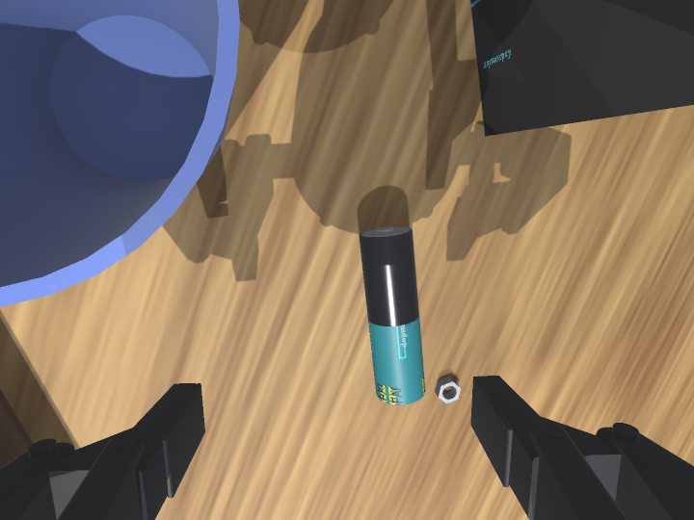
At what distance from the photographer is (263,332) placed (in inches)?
7.13

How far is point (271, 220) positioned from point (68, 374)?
10.2 centimetres

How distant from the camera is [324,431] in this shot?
195 mm

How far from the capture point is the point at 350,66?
0.539 ft

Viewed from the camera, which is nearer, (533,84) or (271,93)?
(533,84)

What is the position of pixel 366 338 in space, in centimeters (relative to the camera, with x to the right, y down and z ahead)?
(0.9, 3.4, 18.9)

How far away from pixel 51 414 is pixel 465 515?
195mm

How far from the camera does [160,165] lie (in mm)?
158

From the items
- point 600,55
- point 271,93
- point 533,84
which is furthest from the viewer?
point 271,93

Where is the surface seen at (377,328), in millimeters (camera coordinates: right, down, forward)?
(12, 27, 170)

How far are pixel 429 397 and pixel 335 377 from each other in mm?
46

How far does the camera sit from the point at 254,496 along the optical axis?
0.197 metres

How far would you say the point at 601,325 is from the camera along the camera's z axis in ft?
0.674

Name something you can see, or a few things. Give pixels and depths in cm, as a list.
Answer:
- nut (451,394): 19.8 cm
- battery (393,314): 16.6 cm
- cup (103,128): 15.2 cm

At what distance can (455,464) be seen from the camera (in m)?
0.209

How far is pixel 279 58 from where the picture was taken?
0.160 m

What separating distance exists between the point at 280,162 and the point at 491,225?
0.306 ft

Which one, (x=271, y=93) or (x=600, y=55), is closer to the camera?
(x=600, y=55)
